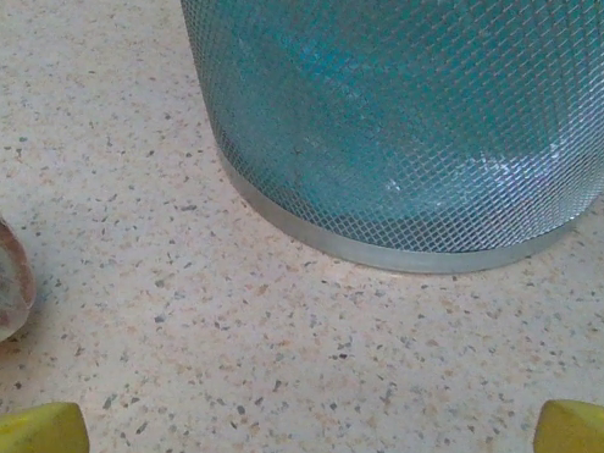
How far away does the point at x=249, y=122 sit from the point where this was shot, in millimeters? Leave out the unit.
191
Of the point at x=20, y=269 and the point at x=510, y=106, which lies nearer to the camera?
point at x=510, y=106
does the camera sit more than 100mm from the point at x=89, y=405
Reply YES or NO.
YES
distance from camera to the point at x=580, y=131, in millimeters? Leave out the unit.
152
What's the camera's distance to the point at x=469, y=436, in millimeters? Leave out the unit.
164
